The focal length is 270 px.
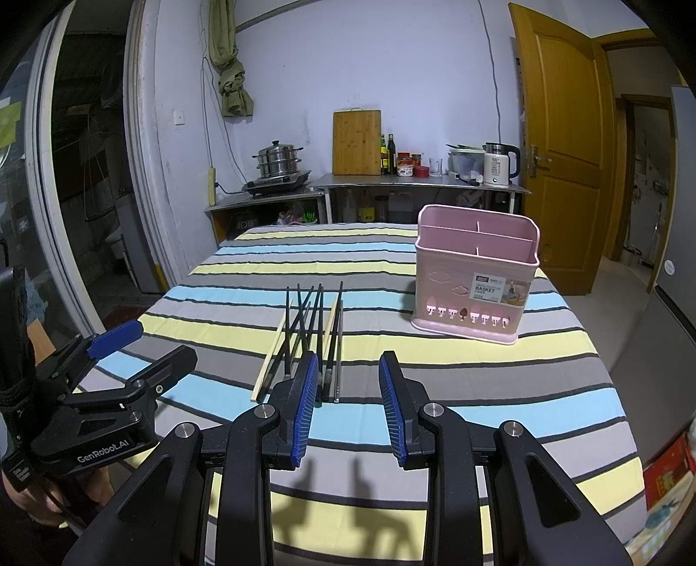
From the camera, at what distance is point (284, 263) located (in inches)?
21.36

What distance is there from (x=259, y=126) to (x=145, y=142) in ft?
2.828

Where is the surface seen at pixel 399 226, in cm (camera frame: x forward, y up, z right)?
(69.5, 17.5, 14.3)

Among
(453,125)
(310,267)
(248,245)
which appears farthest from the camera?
(453,125)

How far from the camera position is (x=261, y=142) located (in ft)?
5.286

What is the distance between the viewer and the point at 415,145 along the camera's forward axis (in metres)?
1.495

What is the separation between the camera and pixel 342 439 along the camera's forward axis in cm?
21.1

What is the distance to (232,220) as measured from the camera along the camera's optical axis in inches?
62.42

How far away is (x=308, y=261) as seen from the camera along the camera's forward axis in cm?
54.2

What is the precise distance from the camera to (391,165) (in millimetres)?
1541

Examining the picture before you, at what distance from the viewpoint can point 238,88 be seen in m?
1.321

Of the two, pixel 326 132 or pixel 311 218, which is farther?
pixel 326 132

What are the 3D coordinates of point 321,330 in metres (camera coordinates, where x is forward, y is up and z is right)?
(0.345, -0.050, -0.032)

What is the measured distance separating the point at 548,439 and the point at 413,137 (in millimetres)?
1734

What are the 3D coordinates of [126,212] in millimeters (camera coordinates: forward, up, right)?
(1412, 584, -1611)

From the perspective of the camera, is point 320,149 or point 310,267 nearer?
point 310,267

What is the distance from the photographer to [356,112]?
1.415 meters

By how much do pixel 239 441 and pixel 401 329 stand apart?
290 millimetres

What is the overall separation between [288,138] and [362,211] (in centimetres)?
73.3

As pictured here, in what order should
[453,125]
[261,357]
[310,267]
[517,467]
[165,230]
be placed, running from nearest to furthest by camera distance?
[517,467] < [261,357] < [310,267] < [165,230] < [453,125]

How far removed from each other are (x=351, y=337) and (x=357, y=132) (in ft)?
5.097

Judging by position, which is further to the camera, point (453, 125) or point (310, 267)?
point (453, 125)

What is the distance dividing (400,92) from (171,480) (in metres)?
1.870
